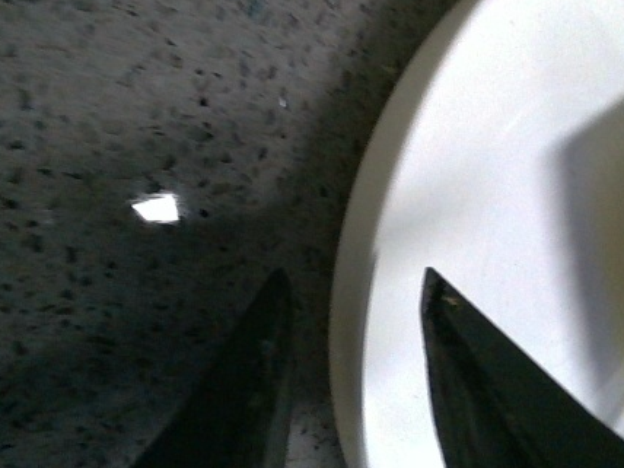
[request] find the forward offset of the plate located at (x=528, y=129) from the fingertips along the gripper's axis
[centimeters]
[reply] 4.9 cm
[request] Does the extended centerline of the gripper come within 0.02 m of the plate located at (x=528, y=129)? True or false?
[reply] false
